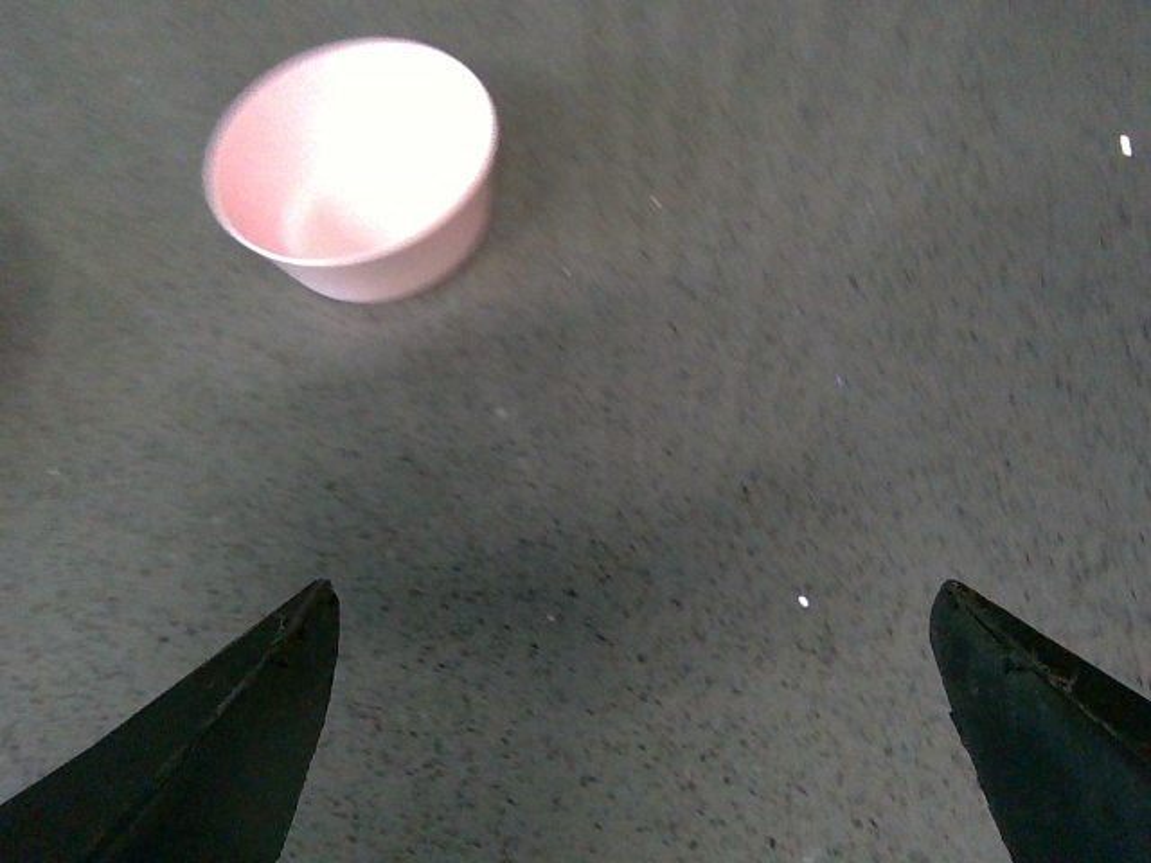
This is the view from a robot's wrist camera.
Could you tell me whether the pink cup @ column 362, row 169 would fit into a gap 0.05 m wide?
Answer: No
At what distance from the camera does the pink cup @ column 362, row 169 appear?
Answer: ~0.347 m
